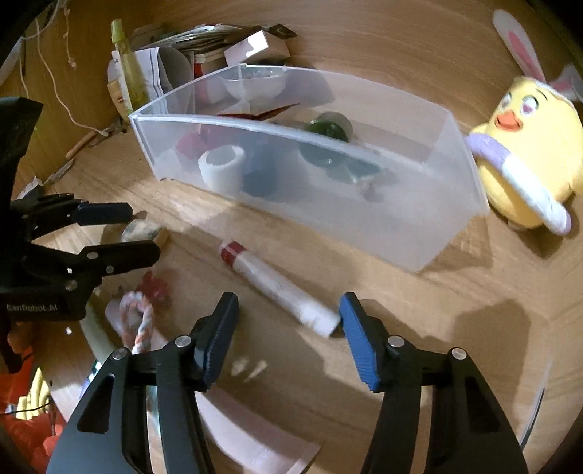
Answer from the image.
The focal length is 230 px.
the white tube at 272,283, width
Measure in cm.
1.5

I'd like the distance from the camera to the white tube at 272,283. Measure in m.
0.126

